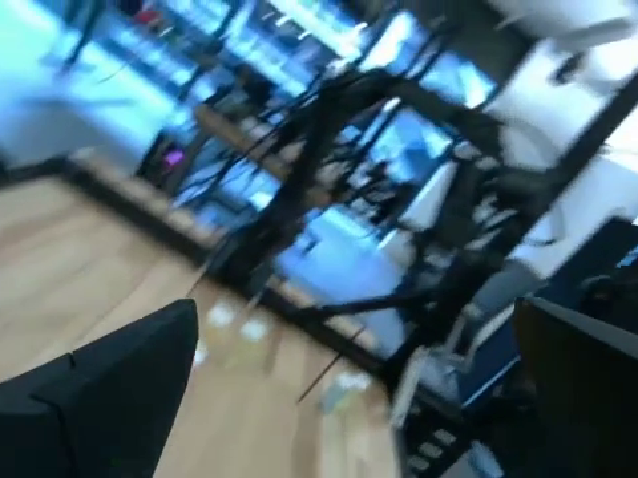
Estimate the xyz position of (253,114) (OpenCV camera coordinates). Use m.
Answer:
(-0.333, -0.625, 2.169)

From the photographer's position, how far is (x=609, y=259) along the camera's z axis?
2779 mm

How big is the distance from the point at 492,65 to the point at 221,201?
345.4 cm

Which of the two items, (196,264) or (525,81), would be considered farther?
(525,81)

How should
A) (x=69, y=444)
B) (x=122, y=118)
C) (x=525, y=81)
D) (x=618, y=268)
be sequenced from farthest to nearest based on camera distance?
(x=525, y=81), (x=122, y=118), (x=618, y=268), (x=69, y=444)

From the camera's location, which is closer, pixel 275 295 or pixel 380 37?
pixel 275 295

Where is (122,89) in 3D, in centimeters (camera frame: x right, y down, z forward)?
(-190.9, -145.3, 416.3)

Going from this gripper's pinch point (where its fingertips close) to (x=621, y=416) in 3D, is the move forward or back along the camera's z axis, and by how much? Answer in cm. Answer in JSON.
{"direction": "back", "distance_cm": 3.5}

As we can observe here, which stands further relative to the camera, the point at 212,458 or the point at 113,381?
the point at 212,458

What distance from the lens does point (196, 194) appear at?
2673 millimetres

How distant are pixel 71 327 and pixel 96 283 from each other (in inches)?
3.94

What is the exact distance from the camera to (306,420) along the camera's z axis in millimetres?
622

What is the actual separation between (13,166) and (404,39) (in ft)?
14.943

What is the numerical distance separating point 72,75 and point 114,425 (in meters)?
4.710

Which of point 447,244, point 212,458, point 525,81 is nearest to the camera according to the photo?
point 212,458

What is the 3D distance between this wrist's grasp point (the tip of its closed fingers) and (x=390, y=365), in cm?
78.9

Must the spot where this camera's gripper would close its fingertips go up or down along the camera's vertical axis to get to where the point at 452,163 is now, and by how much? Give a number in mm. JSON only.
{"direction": "up", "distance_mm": 130}

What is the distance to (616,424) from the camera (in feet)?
0.247

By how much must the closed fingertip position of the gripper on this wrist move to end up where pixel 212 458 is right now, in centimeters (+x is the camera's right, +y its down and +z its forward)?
(-12.6, 21.9, 35.3)

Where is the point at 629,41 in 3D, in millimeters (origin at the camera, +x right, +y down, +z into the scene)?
(2773, -1765, 3845)

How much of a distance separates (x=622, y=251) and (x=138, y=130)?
12.501 ft

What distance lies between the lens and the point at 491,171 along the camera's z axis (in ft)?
2.035

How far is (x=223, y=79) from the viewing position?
4.085 metres

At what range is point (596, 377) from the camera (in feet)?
0.261

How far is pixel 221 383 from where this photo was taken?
57.7 centimetres

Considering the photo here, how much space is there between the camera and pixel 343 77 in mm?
710

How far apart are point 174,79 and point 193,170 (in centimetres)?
236.4
